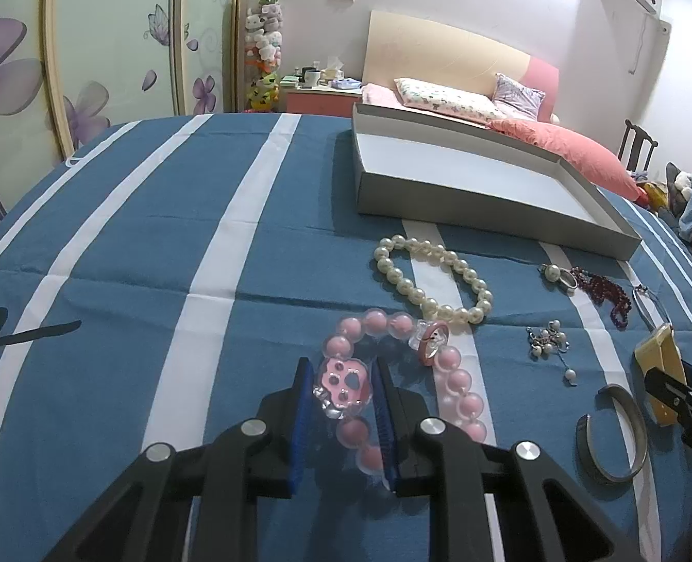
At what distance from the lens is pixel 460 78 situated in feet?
5.785

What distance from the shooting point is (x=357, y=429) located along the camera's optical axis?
0.364ft

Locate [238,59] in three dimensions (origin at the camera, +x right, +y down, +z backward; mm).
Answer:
(-705, -1480, -1639)

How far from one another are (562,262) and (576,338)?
8.5 cm

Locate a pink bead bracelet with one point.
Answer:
[453,382]

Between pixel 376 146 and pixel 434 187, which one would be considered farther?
pixel 376 146

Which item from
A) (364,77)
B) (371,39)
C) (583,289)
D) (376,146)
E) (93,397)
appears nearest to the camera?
(93,397)

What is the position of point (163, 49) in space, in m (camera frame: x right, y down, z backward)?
(-0.769, -0.990, -0.901)

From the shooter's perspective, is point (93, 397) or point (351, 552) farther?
point (93, 397)

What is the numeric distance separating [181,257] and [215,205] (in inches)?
2.36

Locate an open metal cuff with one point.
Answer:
[612, 433]

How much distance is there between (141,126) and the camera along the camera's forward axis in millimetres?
363

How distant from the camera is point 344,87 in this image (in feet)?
5.544

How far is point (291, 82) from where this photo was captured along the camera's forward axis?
1608mm

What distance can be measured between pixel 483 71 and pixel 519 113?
0.392m

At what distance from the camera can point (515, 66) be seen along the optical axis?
64.79 inches

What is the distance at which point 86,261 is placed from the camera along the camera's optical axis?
167 millimetres

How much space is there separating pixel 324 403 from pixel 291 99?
1968 millimetres

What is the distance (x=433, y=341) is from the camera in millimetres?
140
